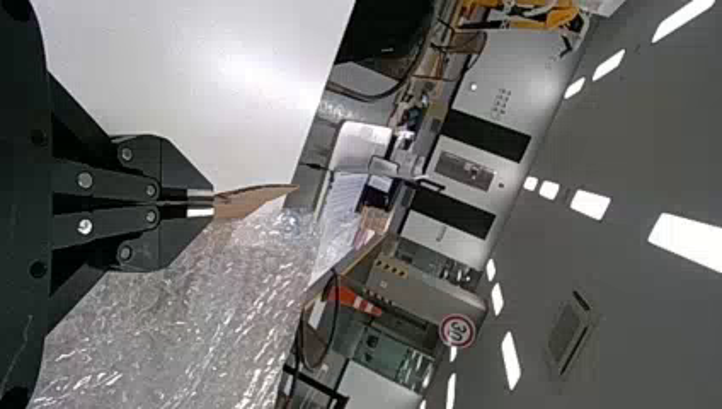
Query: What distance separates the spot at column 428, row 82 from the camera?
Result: roughly 496.2 centimeters
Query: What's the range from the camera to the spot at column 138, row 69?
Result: roughly 26.3 centimeters
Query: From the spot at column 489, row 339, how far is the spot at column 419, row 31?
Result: roughly 655.6 centimeters
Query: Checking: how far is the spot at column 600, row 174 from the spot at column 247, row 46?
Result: roughly 552.1 centimeters
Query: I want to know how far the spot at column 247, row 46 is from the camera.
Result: roughly 36.0 centimeters
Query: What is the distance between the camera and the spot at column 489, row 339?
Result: roughly 654.5 centimeters
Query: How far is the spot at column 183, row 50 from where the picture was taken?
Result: roughly 29.3 centimeters
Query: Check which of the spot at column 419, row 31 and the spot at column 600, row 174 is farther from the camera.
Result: the spot at column 600, row 174
